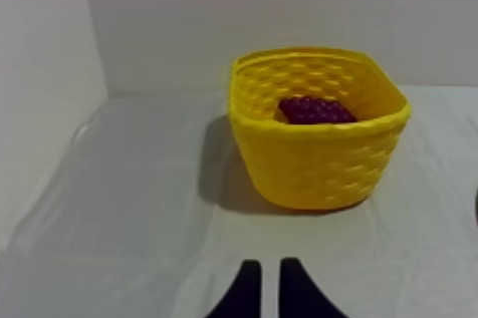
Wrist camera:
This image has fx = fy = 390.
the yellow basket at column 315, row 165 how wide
0.163 meters

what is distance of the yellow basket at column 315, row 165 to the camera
0.362 meters

